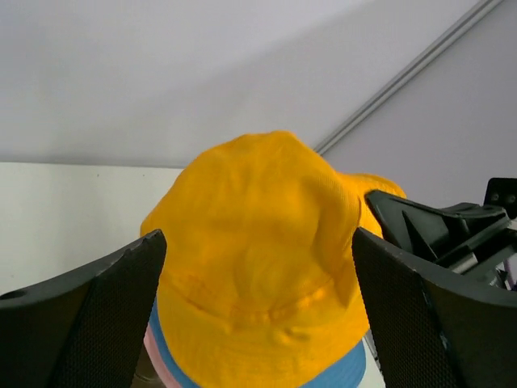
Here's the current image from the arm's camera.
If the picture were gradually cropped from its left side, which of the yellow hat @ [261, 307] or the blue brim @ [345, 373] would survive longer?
The blue brim
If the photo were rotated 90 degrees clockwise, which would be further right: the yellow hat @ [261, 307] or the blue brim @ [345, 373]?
The yellow hat
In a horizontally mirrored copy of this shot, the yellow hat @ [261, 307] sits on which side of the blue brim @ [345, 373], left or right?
Right
